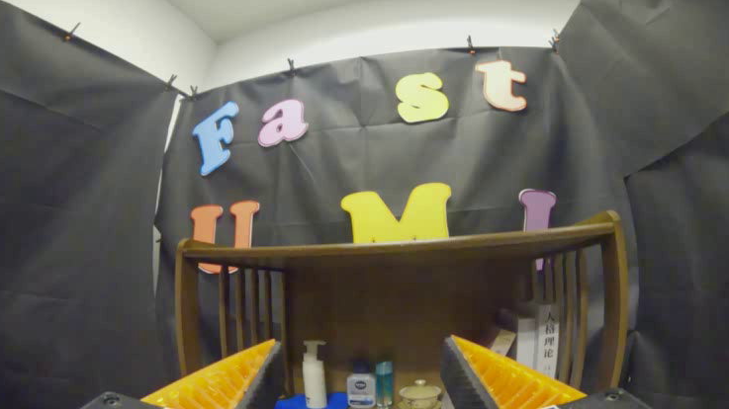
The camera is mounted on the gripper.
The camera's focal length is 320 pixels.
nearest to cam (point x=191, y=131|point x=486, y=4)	Point x=191, y=131.
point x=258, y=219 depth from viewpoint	1084 millimeters.
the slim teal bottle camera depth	551 millimeters.
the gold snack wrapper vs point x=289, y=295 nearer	Gold snack wrapper not visible.
